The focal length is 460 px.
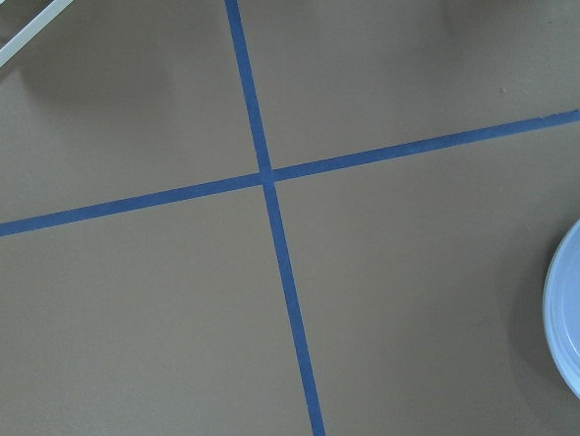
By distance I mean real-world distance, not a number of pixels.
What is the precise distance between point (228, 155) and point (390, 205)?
0.448 feet

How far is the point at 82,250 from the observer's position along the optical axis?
14.16 inches

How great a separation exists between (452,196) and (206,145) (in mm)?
203

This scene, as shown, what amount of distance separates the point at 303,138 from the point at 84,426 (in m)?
0.286

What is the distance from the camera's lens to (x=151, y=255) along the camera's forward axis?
0.362m

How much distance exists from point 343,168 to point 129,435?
0.271 metres

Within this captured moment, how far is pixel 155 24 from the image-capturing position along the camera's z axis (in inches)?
14.38

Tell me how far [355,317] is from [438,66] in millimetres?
215

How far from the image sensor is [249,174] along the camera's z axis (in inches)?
14.41

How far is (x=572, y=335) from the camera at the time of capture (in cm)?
36.9

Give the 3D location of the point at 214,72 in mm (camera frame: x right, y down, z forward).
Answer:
(-60, -116, 366)

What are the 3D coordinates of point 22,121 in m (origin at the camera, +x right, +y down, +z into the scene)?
(-0.210, -0.076, 0.360)

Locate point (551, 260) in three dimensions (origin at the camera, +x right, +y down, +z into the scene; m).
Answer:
(0.215, 0.035, 0.375)

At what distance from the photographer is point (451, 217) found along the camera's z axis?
0.372 meters

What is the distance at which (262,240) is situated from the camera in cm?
36.5

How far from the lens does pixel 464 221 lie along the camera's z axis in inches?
14.66

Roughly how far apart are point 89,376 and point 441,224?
1.000 ft

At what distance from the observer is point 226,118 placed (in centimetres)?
36.6
